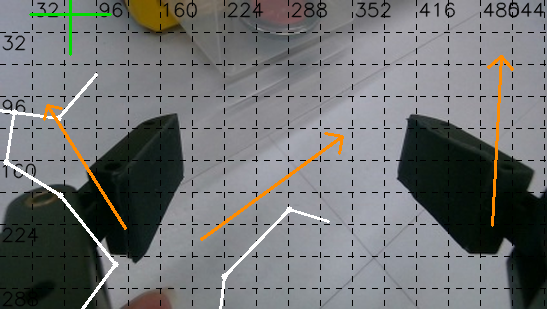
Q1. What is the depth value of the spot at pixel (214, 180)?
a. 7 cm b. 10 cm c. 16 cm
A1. c

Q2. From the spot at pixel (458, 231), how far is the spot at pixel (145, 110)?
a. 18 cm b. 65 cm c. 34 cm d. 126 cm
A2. a

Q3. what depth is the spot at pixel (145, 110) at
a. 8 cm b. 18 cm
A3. b

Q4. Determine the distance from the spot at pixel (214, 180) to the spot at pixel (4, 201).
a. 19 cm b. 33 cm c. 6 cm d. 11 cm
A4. d

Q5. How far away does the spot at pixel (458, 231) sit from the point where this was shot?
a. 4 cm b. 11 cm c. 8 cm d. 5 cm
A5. c

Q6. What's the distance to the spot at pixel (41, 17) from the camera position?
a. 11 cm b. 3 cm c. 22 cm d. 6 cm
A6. c

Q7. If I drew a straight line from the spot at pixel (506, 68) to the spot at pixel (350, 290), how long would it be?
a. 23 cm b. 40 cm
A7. a

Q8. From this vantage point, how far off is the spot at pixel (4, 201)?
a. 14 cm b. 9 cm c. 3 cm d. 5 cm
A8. a

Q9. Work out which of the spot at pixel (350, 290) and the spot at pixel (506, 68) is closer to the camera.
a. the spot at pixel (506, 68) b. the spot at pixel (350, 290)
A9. b

